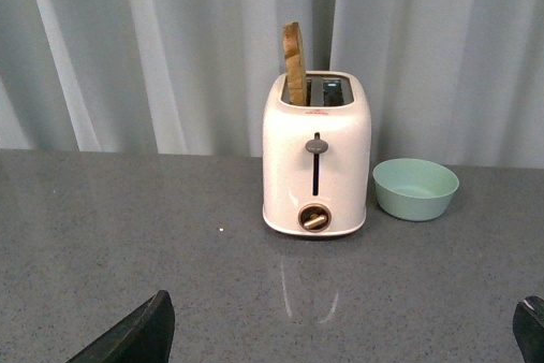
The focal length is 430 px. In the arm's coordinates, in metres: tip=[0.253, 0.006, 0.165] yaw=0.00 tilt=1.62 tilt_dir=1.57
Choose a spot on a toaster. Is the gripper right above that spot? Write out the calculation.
Toaster: pixel (315, 145)
Spot straight below the gripper: below the image
Gap right in the image ≈ 0.009 m
Gap up in the image ≈ 0.353 m
Image right, in the arm's axes = (cos(yaw), sin(yaw)) = (cos(0.00), sin(0.00)) = (1.000, 0.000)
Image up, in the arm's axes = (-sin(yaw), cos(yaw)) = (0.000, 1.000)
Move = gap right · image right + gap up · image up = 0.009 · (1.000, 0.000) + 0.353 · (0.000, 1.000) = (0.009, 0.353) m
Goal = tip + move = (0.253, 0.006) + (0.009, 0.353) = (0.262, 0.359) m
Length of the move = √(0.009² + 0.353²) = 0.353 m
Lined up (within 0.02 m)? 0.353 ≥ 0.02, so no
